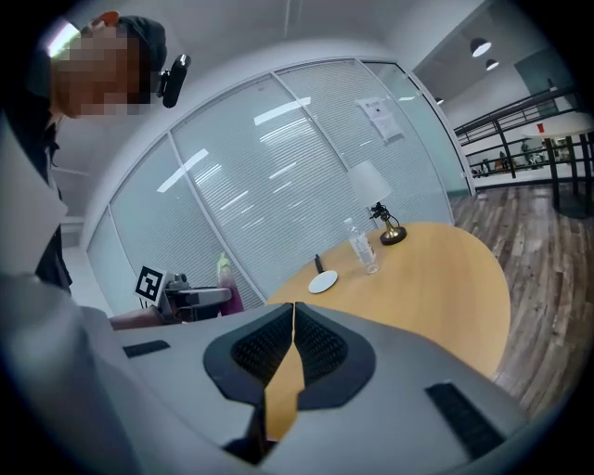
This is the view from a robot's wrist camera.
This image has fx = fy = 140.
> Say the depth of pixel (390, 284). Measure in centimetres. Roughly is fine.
39 centimetres
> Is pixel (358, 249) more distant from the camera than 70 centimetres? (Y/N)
N
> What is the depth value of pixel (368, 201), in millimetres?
553 millimetres
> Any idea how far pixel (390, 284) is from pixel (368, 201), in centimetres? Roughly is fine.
34 centimetres
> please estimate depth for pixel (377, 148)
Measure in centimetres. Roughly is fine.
104 centimetres
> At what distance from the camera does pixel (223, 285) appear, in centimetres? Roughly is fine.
25 centimetres
